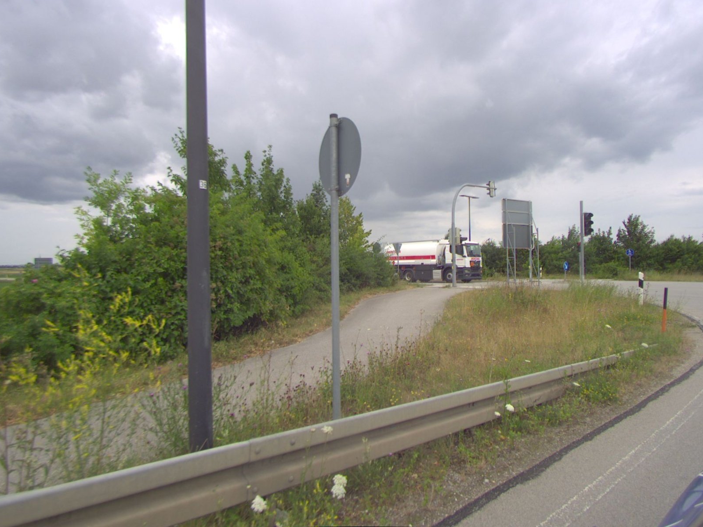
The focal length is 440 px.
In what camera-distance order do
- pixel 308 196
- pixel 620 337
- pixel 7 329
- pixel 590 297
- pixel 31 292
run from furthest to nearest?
1. pixel 308 196
2. pixel 590 297
3. pixel 620 337
4. pixel 31 292
5. pixel 7 329

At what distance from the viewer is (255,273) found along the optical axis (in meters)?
9.26

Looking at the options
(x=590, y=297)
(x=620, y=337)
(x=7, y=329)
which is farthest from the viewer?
(x=590, y=297)

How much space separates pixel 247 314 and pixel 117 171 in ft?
13.4

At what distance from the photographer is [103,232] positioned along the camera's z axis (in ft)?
24.1

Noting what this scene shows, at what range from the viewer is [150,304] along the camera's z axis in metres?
6.84

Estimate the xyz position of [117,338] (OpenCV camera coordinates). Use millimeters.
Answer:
(-3463, 1078, 6574)

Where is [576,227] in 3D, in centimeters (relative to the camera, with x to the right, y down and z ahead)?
(2411, -366, 4604)

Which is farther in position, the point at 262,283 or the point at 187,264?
the point at 262,283

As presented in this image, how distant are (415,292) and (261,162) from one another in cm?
957

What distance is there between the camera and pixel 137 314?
6.69 metres

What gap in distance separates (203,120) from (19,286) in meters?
4.87

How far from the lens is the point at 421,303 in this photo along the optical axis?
15303 millimetres

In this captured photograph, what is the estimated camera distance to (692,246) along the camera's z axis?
4454cm

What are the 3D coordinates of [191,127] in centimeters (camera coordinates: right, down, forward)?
(-101, -83, 279)

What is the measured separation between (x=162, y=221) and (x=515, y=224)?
581 inches

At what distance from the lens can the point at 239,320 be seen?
26.1ft

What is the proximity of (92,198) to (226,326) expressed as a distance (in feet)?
10.0

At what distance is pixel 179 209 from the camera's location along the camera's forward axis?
8308mm

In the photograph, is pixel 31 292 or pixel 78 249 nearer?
pixel 31 292

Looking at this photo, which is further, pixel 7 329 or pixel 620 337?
pixel 620 337

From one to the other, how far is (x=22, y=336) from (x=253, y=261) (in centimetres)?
439

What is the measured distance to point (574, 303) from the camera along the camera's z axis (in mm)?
12492
